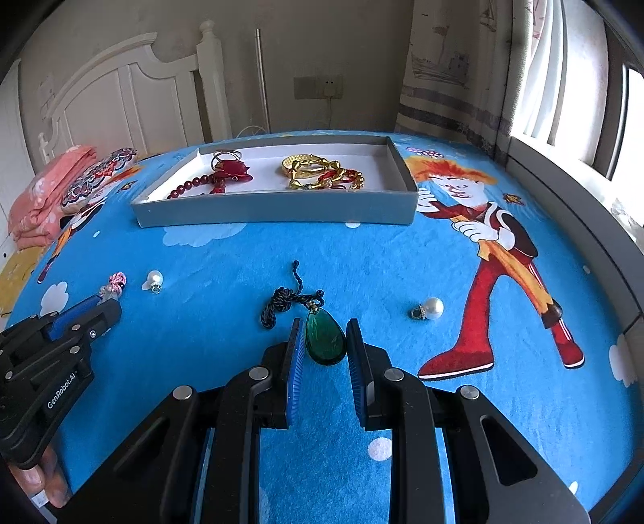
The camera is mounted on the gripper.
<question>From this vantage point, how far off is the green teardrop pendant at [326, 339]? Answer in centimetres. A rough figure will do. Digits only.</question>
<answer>12</answer>
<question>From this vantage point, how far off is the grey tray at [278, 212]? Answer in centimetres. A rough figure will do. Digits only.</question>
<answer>21</answer>
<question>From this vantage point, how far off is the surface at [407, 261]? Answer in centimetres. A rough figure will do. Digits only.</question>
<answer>18</answer>
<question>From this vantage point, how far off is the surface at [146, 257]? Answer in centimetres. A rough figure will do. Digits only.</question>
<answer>19</answer>
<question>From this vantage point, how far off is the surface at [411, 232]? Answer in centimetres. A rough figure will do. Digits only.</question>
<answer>20</answer>
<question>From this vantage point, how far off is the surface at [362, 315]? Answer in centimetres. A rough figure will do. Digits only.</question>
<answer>15</answer>
